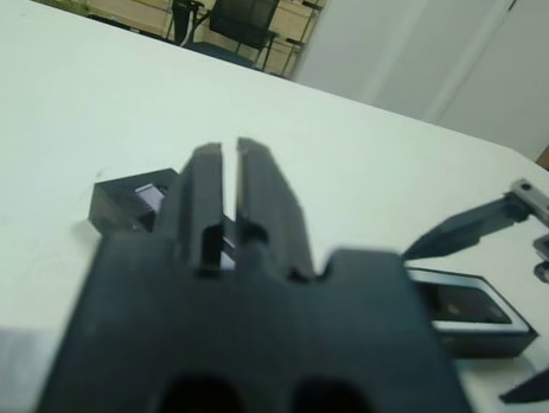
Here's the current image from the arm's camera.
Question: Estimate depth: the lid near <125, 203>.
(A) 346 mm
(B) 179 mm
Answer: B

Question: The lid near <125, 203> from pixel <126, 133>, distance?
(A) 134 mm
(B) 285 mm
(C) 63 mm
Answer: A

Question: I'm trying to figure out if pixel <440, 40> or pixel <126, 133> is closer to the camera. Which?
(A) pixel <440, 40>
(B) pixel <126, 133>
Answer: B

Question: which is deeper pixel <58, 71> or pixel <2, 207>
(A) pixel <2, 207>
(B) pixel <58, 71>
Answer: B

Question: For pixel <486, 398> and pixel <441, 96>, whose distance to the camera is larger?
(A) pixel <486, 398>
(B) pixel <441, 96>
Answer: B

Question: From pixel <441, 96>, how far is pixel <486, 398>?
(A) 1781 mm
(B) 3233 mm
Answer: B

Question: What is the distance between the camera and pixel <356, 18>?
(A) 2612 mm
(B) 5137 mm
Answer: A

